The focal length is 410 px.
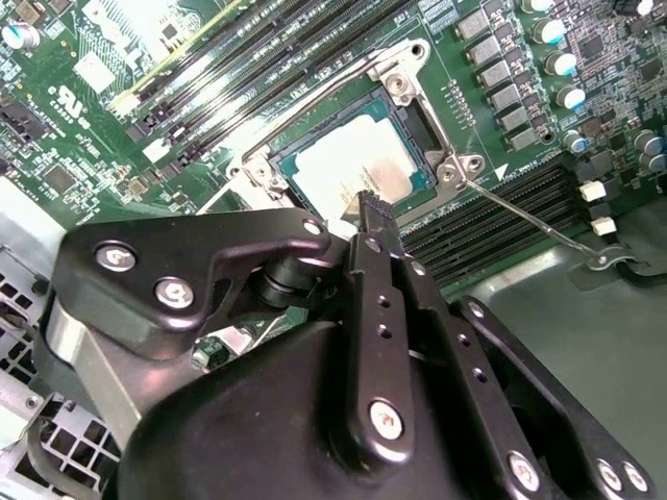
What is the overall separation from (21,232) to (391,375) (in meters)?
0.244

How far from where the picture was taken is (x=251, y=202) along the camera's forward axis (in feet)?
0.605

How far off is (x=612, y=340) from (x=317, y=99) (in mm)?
155

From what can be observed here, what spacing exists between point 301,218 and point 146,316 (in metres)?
0.058

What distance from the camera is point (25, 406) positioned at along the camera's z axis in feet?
0.545

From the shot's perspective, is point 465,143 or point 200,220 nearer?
point 200,220

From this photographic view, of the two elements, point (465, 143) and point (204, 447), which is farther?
point (465, 143)

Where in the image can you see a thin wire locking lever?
(533, 220)

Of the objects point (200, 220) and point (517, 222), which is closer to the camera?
point (200, 220)

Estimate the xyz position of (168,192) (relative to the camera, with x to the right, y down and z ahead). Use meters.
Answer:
(-0.079, -0.027, 0.199)

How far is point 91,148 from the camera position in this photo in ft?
0.615

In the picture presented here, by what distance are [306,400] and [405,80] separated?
0.439ft

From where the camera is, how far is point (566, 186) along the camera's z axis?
0.185 meters

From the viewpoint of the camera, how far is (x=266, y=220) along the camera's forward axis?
108 millimetres

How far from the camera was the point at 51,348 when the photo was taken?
0.076 metres

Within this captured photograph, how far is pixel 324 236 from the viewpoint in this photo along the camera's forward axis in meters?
0.115

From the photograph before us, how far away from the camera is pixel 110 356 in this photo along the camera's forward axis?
0.223 ft

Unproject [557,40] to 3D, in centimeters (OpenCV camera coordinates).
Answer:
(8.4, -7.8, 15.3)
